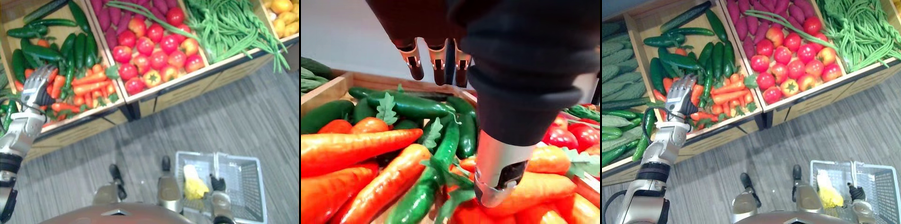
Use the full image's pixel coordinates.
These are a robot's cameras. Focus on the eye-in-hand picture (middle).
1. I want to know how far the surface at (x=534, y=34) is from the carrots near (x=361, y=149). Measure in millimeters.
Roughly 168 millimeters.
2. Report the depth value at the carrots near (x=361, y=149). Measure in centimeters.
About 14 centimeters.
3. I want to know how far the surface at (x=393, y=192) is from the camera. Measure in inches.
That's 5 inches.
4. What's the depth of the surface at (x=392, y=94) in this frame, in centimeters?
Around 27 centimeters.
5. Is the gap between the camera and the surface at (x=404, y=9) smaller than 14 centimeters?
yes
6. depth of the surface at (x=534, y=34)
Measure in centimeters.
Its depth is about 4 centimeters.
